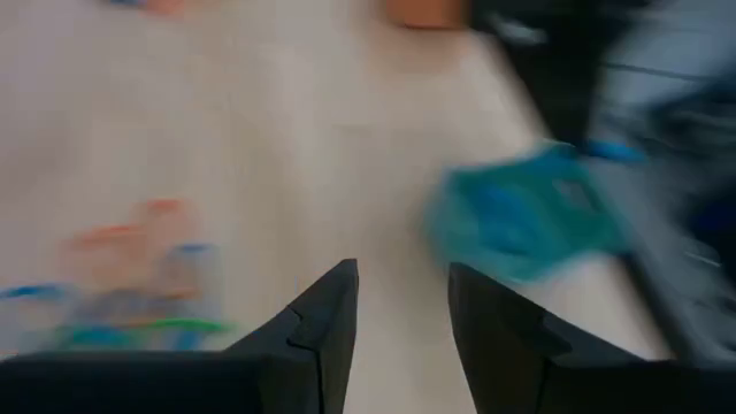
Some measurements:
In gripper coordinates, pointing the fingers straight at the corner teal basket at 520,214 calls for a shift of 12.8 centimetres right and 7.1 centimetres down.
